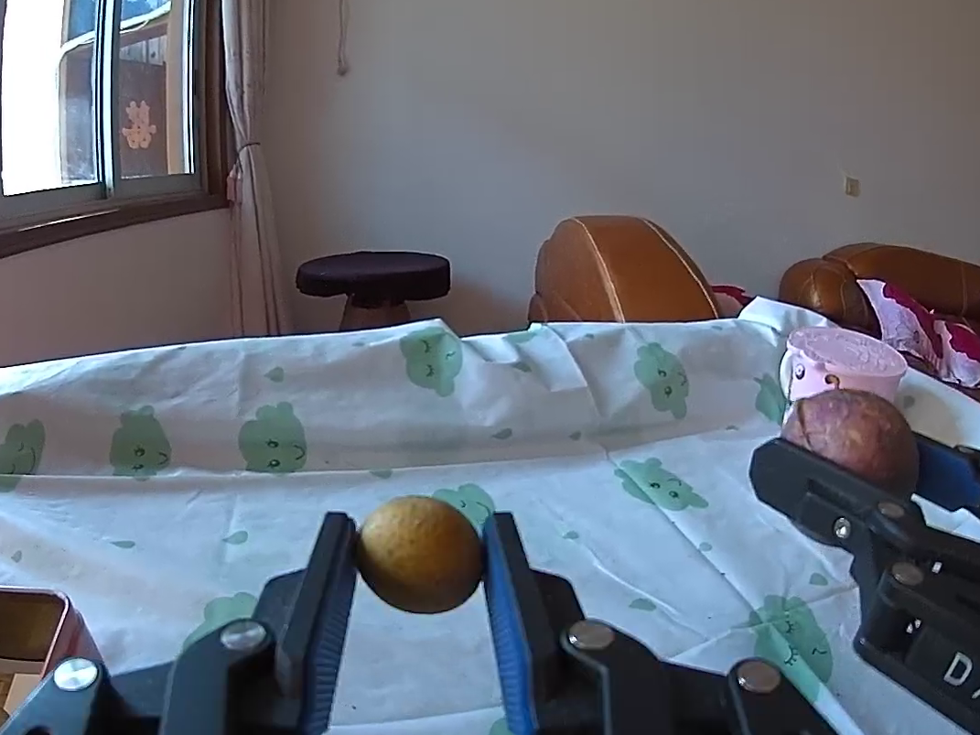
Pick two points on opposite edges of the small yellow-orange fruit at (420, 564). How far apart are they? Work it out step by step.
Physical size: about 2.5 cm
Endpoints: (420, 495), (420, 614)
Apparent size = 614 - 495 = 119 px
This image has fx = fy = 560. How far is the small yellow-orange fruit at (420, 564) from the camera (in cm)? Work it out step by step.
Distance = focal length * physical size / apparent size = 560 * 2.5 / 119 = 11.8 cm
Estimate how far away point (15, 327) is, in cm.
113.2
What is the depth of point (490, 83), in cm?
216.7
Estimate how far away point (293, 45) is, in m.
2.190
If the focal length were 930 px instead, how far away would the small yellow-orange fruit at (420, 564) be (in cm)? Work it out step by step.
Distance = focal length * physical size / apparent size = 930 * 2.5 / 119 = 19.5 cm
